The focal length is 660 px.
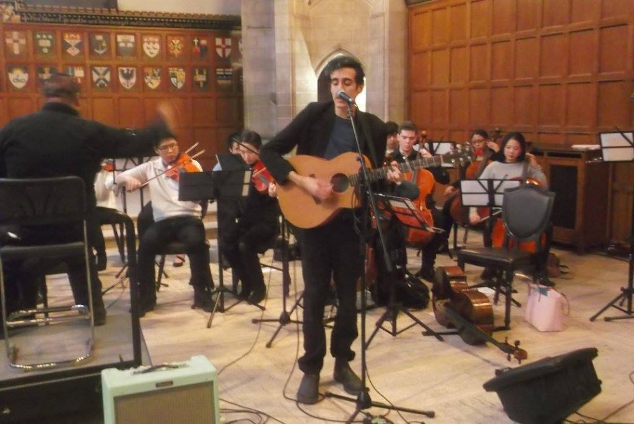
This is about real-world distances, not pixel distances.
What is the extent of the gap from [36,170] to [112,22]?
27.7 ft

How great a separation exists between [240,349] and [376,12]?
6975 millimetres

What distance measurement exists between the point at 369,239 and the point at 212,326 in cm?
136

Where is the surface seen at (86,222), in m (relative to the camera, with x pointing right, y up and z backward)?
(-1.16, -0.05, -3.33)

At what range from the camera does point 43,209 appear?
318cm

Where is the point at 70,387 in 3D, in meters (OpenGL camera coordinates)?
(-1.13, -0.81, -3.05)

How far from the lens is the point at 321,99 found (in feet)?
35.1

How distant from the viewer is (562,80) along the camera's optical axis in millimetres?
7801

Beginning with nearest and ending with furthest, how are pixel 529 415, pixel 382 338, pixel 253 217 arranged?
pixel 529 415 < pixel 382 338 < pixel 253 217

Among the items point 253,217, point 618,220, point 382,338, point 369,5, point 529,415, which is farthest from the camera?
point 369,5

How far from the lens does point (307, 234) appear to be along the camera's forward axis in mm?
3422

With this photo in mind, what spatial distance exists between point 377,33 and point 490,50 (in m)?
1.98

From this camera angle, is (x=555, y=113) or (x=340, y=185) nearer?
(x=340, y=185)

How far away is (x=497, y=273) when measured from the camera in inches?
221

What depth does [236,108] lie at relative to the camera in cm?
1218

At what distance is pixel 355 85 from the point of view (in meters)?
3.28

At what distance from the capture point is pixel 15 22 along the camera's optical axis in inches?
419

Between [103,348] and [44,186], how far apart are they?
0.85 m

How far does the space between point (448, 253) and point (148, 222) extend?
128 inches

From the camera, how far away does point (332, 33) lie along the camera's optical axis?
1021 cm

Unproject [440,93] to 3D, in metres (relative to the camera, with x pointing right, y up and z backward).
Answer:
(1.79, 1.71, -9.63)

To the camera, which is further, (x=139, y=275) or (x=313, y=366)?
(x=139, y=275)
